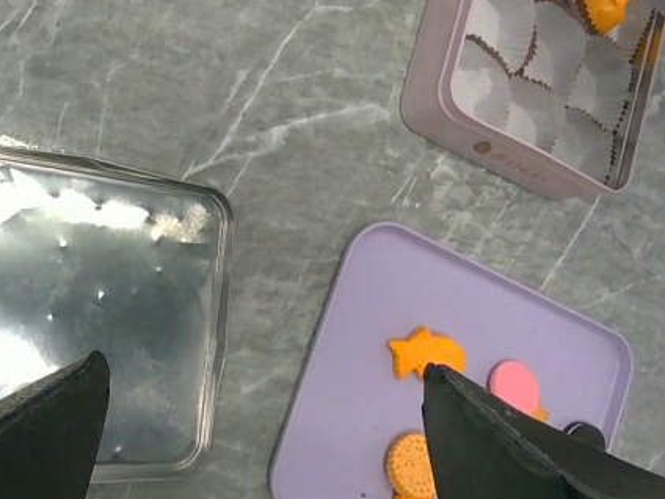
In the camera image, with column numbers increasing rightward, does the tin lid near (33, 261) have a smaller or larger column number than the gripper?
smaller

In the camera image, which side of the tin lid, right or left, is the one nearer the gripper?
right

